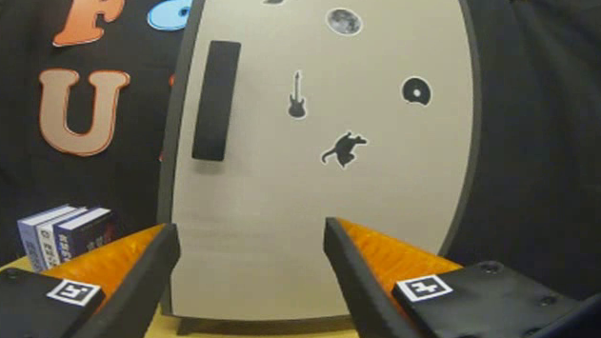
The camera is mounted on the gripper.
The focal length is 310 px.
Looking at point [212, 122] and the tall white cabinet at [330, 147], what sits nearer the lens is point [212, 122].
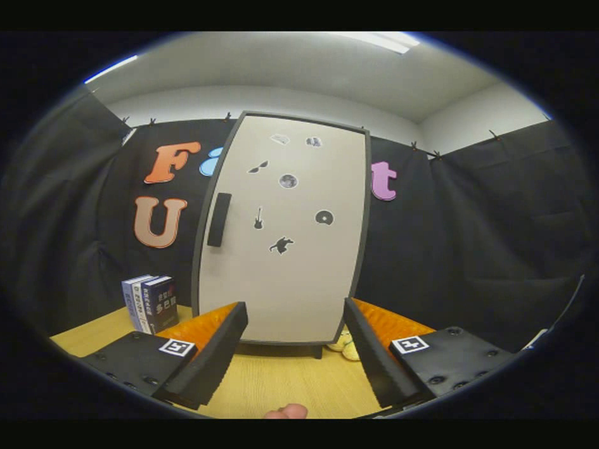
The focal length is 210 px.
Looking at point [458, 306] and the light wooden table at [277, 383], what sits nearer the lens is the light wooden table at [277, 383].
